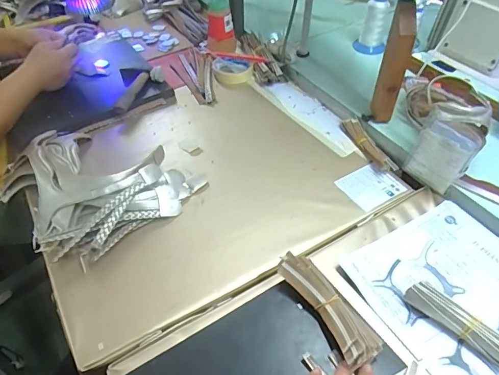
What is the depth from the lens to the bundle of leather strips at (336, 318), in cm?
44.8
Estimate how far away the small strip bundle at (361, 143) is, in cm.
68.3
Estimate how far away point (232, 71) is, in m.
0.855
